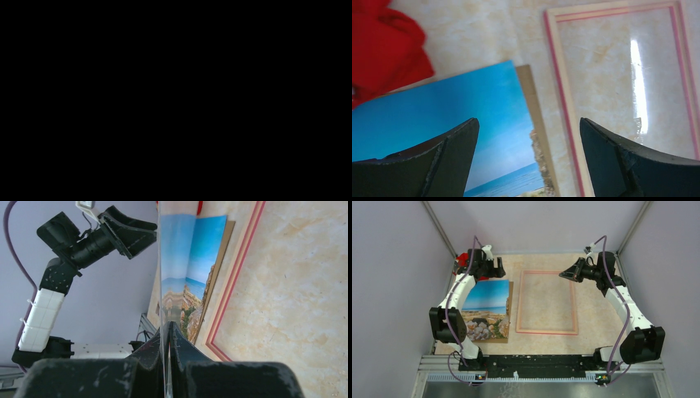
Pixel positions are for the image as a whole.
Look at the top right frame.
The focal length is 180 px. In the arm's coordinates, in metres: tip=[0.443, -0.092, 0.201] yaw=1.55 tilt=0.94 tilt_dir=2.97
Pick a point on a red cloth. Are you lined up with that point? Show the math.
Red cloth: at (384, 45)
Where the gripper would land, going straight down: (508, 114)
Offset right in the picture ≈ -0.162 m
Offset up in the picture ≈ 0.089 m
Picture right, in the arm's axes = (cos(yaw), sin(yaw)) = (cos(1.55), sin(1.55)) = (0.021, 1.000)
Picture up, in the arm's axes = (-sin(yaw), cos(yaw)) = (-1.000, 0.021)
Move = offset right · picture right + offset up · picture up = -0.162 · (0.021, 1.000) + 0.089 · (-1.000, 0.021) = (-0.092, -0.160) m
New position = tip + move = (0.443, -0.092) + (-0.092, -0.160) = (0.351, -0.252) m
Length of the move = √((-0.092)² + (-0.160)²) = 0.185 m
Lined up (within 0.02 m)? 0.185 ≥ 0.02, so no
